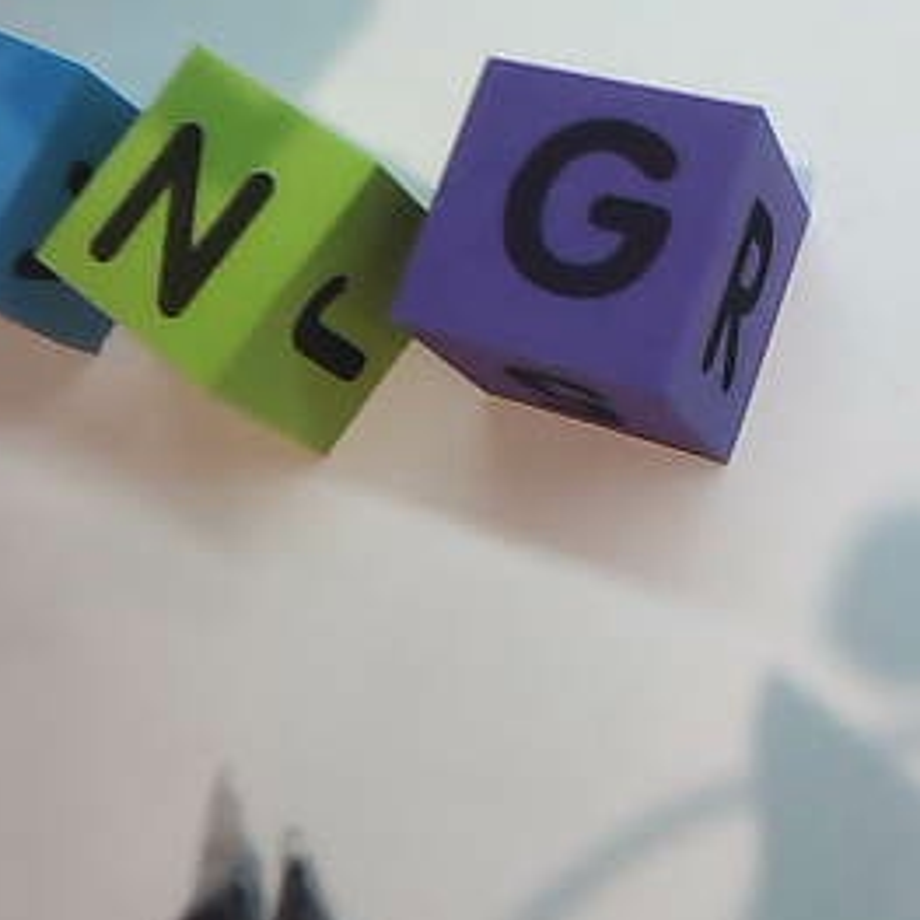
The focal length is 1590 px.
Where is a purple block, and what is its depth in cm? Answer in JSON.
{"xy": [606, 253], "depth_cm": 25.6}
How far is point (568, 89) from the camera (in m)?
0.270
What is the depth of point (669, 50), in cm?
32.1
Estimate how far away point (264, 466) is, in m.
0.323
